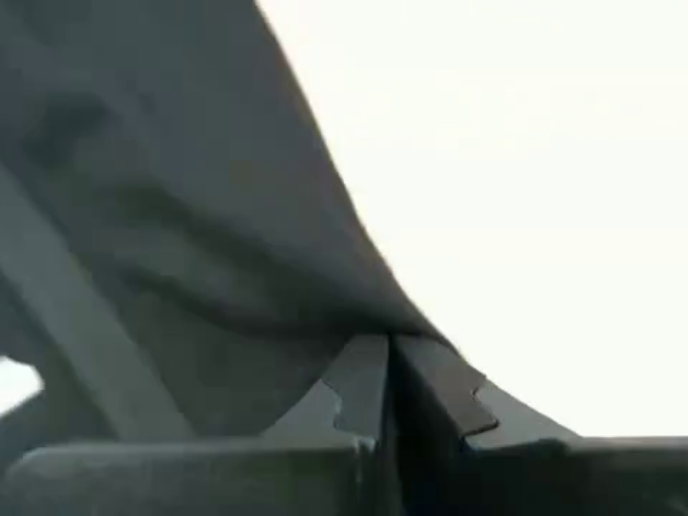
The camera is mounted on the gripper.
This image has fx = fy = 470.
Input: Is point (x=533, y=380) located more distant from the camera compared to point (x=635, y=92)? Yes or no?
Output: No
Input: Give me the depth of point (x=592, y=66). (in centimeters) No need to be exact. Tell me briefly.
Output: 26 cm, roughly.
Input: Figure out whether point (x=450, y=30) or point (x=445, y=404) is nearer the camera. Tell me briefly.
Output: That would be point (x=445, y=404).
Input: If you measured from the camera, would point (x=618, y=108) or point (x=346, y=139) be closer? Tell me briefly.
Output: Going with point (x=346, y=139).
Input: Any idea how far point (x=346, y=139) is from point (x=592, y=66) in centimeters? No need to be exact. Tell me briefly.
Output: The distance is about 16 cm.
